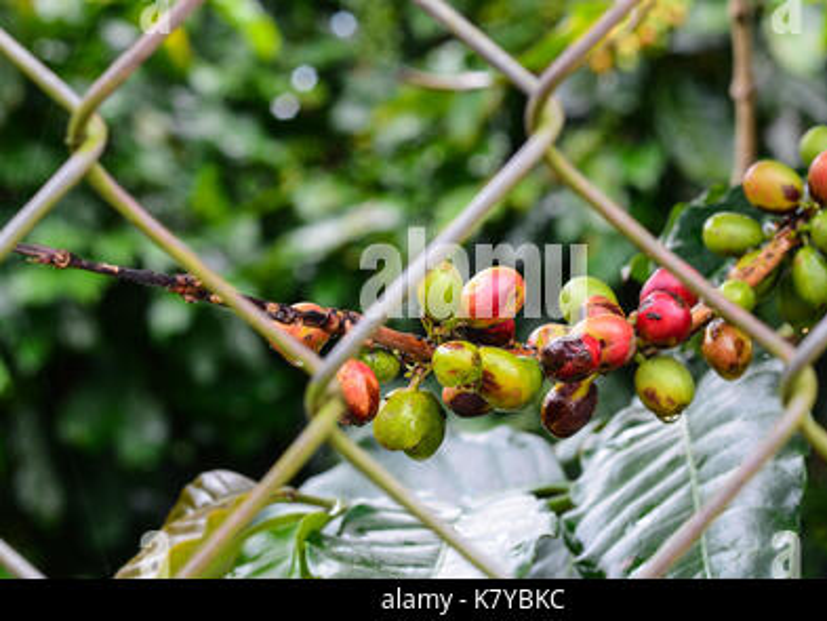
Of the red coffee cherry seen at <358, 392> and the green leaf seen at <684, 478>, the more remote from the camera is the green leaf.
The real-world distance between the coffee cherry seen at <411, 422> and the green leaf seen at <684, 478> is approximately 11 centimeters.
The camera is separated from the coffee cherry seen at <411, 422> by 30 centimeters.
A straight line from the red coffee cherry seen at <358, 392> to pixel <91, 131> would be 8 centimeters long.
The depth of pixel <91, 131> is 27 centimeters.
From where the picture was taken, pixel <756, 499> is about 35 centimeters away.
Pixel <628, 483> has a depth from the camera of 39 centimeters.
From the viewpoint of this photo, pixel <617, 493> is 39 centimeters away.
